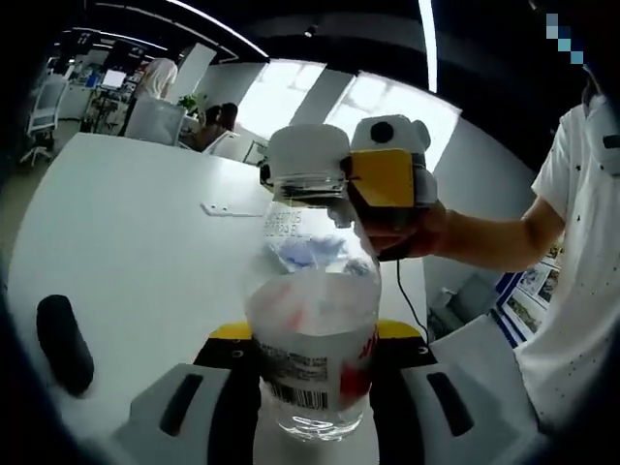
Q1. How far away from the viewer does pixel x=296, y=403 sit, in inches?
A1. Roughly 2.8 inches

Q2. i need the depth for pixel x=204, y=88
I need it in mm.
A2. Roughly 4430 millimeters

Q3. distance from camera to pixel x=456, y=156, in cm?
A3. Roughly 197.4 centimeters

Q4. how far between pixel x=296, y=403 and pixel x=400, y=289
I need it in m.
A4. Roughly 0.649 meters

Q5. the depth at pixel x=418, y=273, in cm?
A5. Roughly 97.8 centimeters

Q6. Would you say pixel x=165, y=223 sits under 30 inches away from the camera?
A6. Yes

